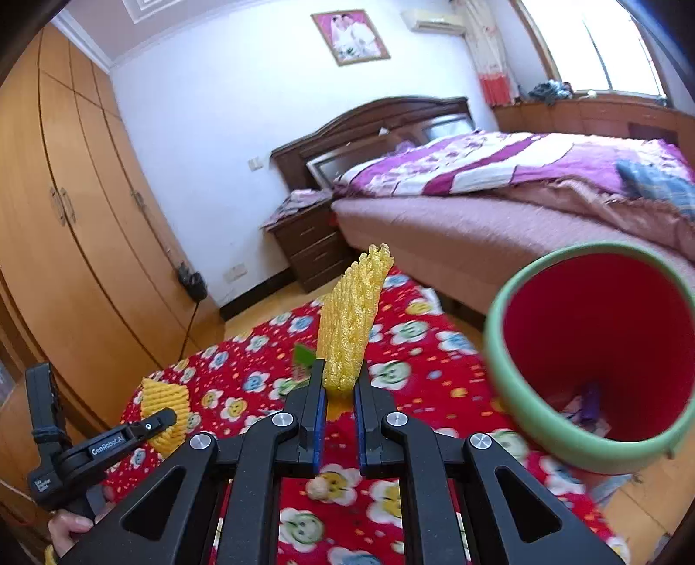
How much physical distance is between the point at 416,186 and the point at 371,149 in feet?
3.147

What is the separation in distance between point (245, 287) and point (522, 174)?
1.915 metres

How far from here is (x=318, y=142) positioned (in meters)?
1.856

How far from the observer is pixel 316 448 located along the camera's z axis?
0.067m

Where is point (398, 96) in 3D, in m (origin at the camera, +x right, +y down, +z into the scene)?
(0.458, -1.658, 1.954)

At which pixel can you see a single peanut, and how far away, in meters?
[320, 487], 0.151 meters

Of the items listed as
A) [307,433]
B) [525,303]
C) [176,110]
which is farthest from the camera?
[176,110]

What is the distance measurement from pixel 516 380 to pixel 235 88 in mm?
2275

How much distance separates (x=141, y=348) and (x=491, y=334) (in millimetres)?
988

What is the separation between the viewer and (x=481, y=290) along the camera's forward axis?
76.8cm

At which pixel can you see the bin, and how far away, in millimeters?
(514, 387), 142 millimeters

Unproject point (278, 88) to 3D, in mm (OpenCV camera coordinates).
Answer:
(-522, -1512, 1641)

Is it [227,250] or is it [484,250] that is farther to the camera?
[227,250]

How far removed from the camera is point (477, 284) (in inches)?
30.39

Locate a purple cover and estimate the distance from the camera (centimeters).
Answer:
(501, 173), 75.4 centimeters

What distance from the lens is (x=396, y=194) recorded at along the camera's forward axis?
1.283m

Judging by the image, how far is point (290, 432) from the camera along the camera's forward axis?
0.070 meters

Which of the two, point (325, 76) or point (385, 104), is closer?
point (325, 76)

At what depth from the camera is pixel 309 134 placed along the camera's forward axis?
1.842m

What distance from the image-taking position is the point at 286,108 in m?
1.719
